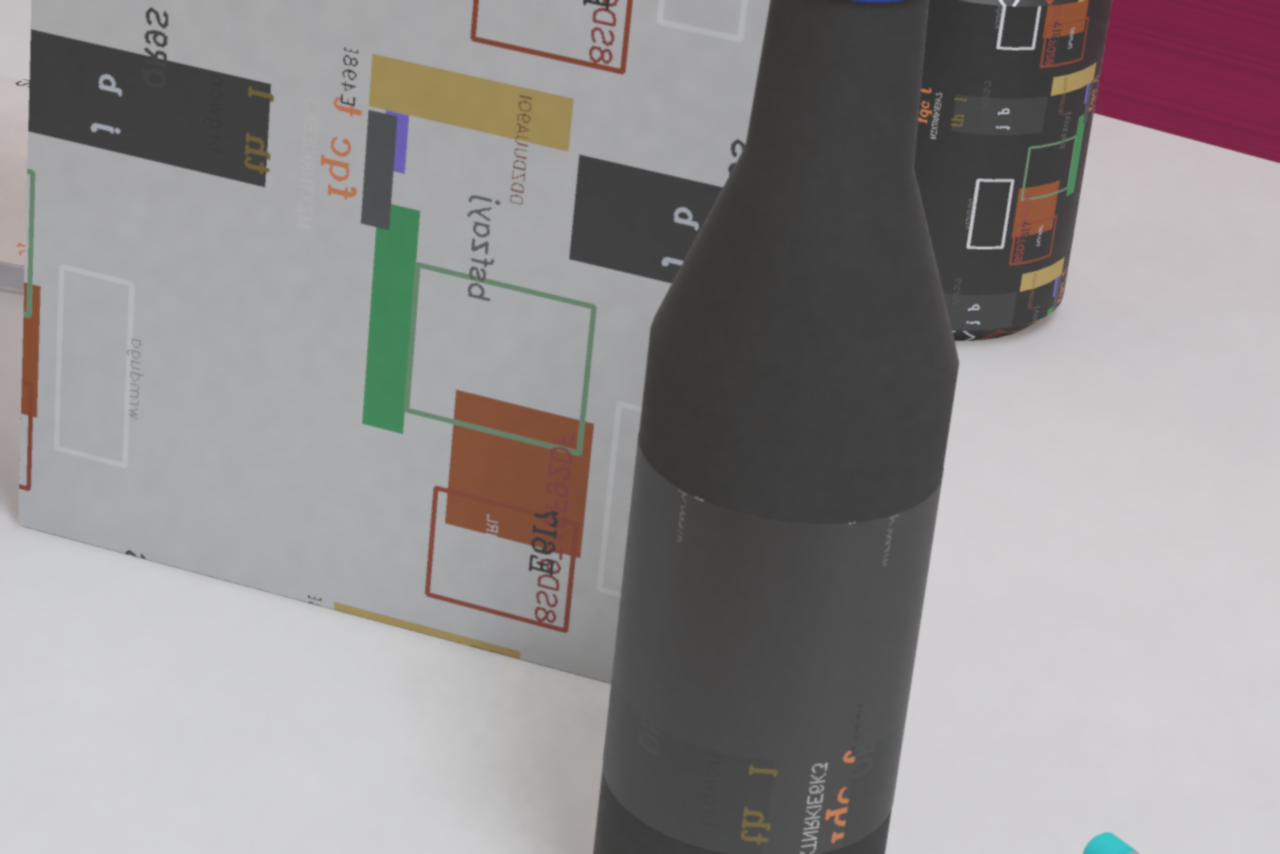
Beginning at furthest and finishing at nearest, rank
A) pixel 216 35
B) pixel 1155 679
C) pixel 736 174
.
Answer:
pixel 1155 679, pixel 216 35, pixel 736 174

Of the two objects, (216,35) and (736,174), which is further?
(216,35)

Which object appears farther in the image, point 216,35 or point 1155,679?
point 1155,679

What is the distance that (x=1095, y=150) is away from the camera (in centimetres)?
119.3

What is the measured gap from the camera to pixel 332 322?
33.43 inches

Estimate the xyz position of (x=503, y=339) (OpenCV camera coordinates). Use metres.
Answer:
(-0.031, -0.020, 0.836)

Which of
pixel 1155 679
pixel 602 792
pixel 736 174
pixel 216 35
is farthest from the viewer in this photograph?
pixel 1155 679

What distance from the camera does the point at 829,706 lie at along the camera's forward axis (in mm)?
718

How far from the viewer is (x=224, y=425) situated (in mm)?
870

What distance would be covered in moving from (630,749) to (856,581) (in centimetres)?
6.3

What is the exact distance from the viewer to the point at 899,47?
2.213 ft

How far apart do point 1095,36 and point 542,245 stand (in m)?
0.26

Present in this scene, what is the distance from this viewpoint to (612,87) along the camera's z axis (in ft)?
2.63

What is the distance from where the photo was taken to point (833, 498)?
696mm

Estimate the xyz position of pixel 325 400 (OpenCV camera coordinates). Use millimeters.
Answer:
(-73, -6, 858)

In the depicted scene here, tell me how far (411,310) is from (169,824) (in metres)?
0.13

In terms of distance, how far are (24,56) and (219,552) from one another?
0.34 m

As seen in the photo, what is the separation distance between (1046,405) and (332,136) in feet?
0.89

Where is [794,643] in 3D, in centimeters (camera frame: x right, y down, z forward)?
(3.0, 4.1, 71.0)

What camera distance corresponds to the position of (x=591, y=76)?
80.2 cm

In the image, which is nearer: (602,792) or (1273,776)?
(602,792)

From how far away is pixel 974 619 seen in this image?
909 millimetres
